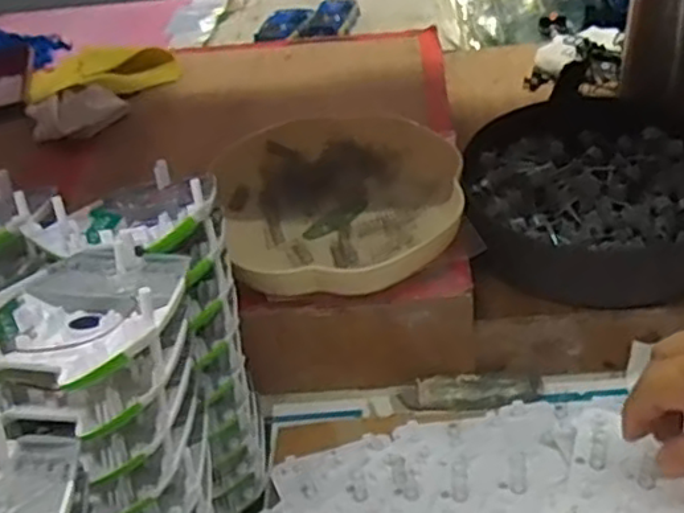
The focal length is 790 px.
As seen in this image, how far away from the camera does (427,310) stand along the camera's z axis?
0.550 meters

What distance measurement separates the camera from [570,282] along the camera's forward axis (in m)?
0.548

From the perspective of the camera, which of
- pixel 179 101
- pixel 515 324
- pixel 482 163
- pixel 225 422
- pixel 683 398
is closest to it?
pixel 683 398

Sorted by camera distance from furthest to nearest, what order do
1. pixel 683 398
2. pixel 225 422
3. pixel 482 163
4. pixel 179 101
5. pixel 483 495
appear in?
pixel 179 101
pixel 482 163
pixel 225 422
pixel 483 495
pixel 683 398

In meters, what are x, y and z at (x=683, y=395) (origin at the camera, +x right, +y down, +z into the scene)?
(0.149, 0.061, 0.336)

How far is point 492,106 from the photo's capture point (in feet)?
2.568

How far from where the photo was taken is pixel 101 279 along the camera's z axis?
1.307 feet

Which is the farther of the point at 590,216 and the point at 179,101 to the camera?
the point at 179,101

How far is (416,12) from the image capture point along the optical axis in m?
1.131

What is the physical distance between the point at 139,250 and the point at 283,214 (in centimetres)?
20.1

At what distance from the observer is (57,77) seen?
2.819 ft

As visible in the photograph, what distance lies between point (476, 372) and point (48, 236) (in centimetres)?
31.3

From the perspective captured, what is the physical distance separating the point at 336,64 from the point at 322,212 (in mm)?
276

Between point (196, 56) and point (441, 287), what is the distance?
1.528ft

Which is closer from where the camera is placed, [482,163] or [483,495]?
[483,495]

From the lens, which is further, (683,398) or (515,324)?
(515,324)

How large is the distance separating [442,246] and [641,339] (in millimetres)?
159

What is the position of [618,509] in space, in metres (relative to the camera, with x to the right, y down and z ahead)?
(0.142, 0.130, 0.398)

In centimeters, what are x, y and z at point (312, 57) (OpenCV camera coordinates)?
(-3.1, -21.3, 84.3)

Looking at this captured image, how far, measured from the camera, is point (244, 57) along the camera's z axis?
0.853m

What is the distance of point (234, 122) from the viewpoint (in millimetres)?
766

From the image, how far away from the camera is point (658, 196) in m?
0.602

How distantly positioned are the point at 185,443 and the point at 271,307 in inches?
6.35
